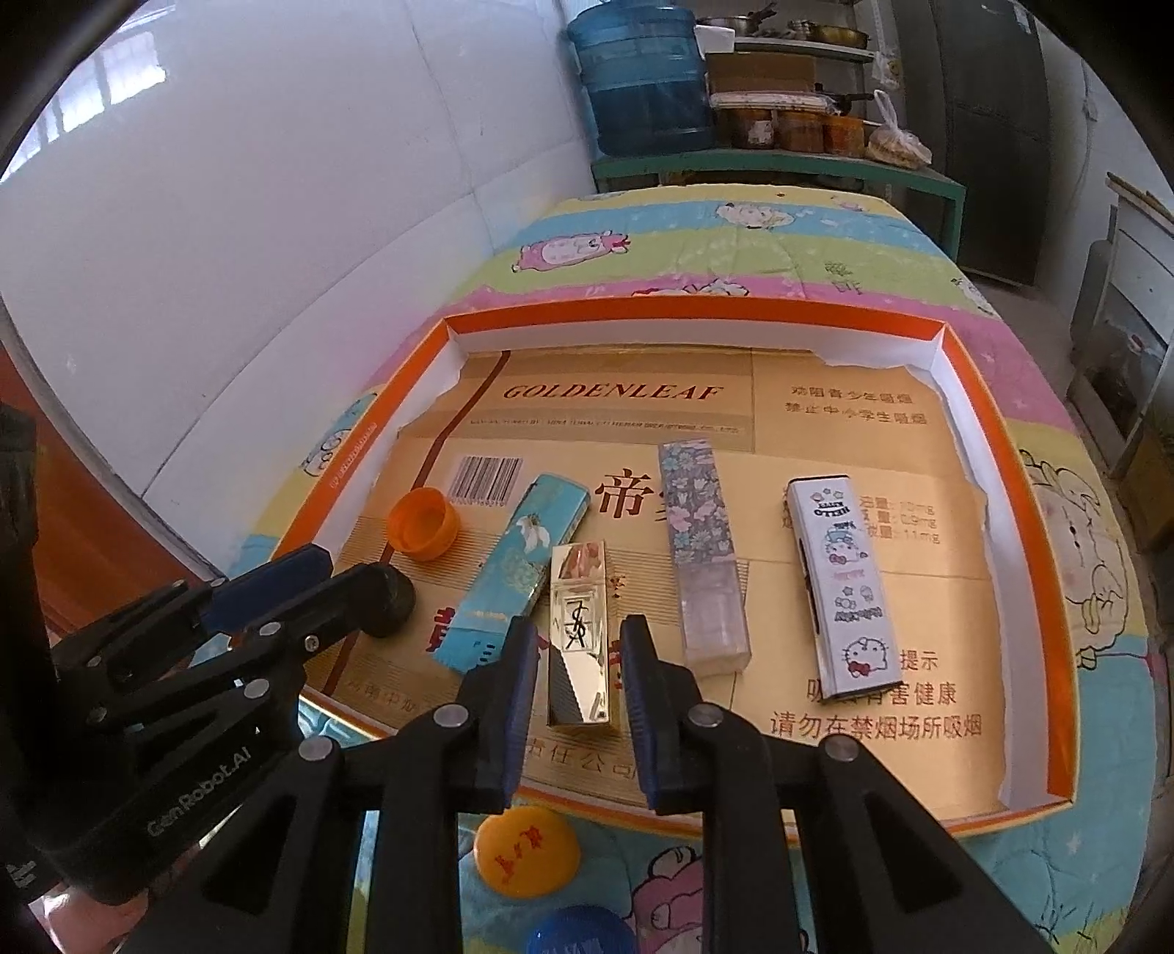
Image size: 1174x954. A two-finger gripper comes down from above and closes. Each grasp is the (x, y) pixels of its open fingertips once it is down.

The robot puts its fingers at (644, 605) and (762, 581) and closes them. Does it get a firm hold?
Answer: Yes

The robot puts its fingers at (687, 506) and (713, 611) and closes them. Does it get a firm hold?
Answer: No

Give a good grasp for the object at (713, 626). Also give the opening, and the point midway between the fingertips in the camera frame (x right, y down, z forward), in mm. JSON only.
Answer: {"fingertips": [[637, 562], [760, 547]], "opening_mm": 42, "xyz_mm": [39, 14, 146]}

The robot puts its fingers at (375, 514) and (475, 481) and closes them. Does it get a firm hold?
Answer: No

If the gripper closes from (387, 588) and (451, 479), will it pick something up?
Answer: No

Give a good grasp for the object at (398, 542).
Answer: [[375, 564], [471, 491]]

